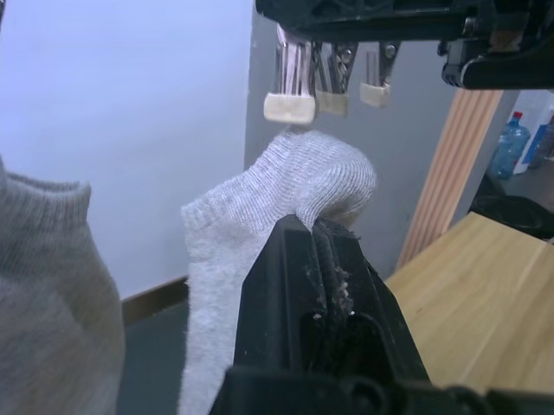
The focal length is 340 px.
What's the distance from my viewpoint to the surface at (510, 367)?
24.9 centimetres

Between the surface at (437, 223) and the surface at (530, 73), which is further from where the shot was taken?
The surface at (437, 223)

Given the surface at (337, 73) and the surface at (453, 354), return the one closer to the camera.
The surface at (337, 73)

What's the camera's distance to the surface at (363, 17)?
9.7 centimetres

